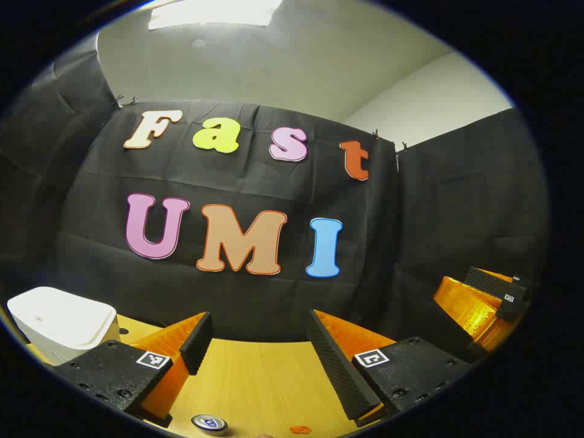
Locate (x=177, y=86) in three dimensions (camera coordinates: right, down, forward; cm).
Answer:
(-112.6, -164.2, 130.2)

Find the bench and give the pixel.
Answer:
[248,377]

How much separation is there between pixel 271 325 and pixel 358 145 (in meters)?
1.089

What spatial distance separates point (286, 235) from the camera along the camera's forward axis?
790mm

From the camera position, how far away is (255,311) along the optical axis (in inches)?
28.50

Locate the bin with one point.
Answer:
(62, 322)

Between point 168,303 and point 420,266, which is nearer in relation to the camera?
point 168,303

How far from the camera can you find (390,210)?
2.773 feet

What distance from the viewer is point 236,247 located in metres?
0.733

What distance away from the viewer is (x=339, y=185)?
86.4 cm

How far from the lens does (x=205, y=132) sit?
77.7 cm

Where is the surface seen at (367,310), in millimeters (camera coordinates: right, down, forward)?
(346, 445, 715)

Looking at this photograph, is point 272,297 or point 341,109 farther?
point 341,109

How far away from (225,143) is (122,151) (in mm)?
560

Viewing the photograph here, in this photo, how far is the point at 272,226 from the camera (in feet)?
2.528

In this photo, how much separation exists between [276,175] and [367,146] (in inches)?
22.42

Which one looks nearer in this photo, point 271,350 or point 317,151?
point 271,350

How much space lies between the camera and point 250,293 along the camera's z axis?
0.729m

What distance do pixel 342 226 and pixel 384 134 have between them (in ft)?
3.150
